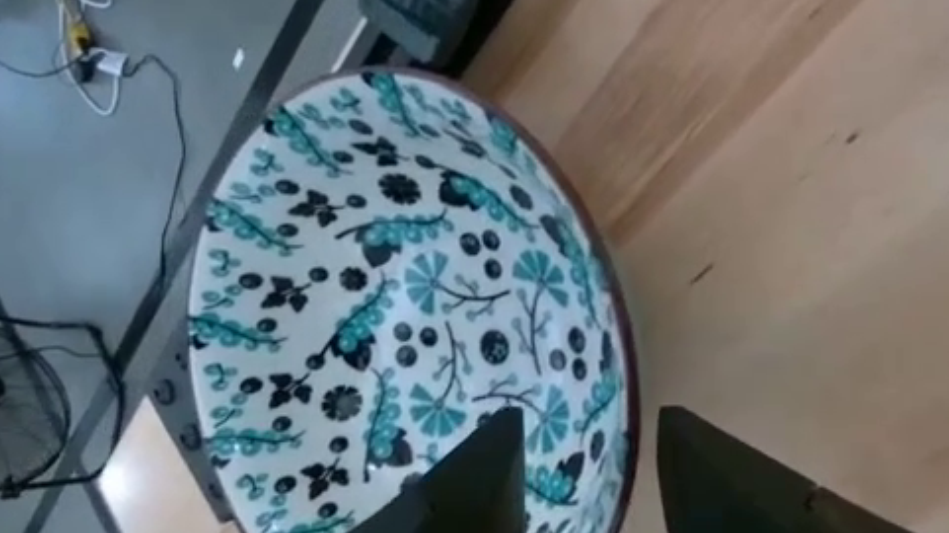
Operator: How far should the hand move laterally to line up with the top patterned bowl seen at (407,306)? Answer in a sentence.
Robot: Laterally, the top patterned bowl lies away from the gripper tips by 45 millimetres left.
Operator: What's the approach distance from the fingertips to the top patterned bowl? Answer in a sentence.
Robot: The top patterned bowl lies ahead of the gripper tips, along the gripper axis, by 64 millimetres.
Operator: In the end effector frame, what up/down move lines me up with the top patterned bowl? Answer in a sentence.
Robot: In the wrist camera image, the vertical offset of the top patterned bowl from the gripper's pointing line is 4 millimetres up.
